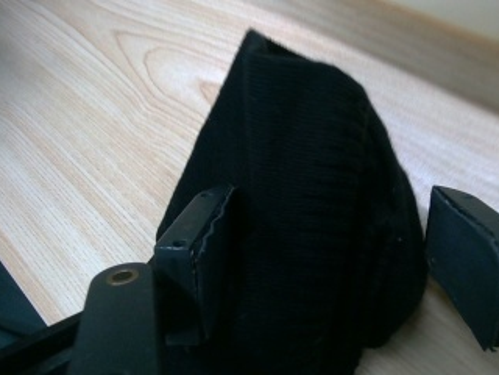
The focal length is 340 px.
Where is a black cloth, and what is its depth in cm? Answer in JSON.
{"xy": [326, 278], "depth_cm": 8.3}
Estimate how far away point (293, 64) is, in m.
0.089
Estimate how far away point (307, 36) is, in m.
0.147
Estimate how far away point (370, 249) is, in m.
0.088
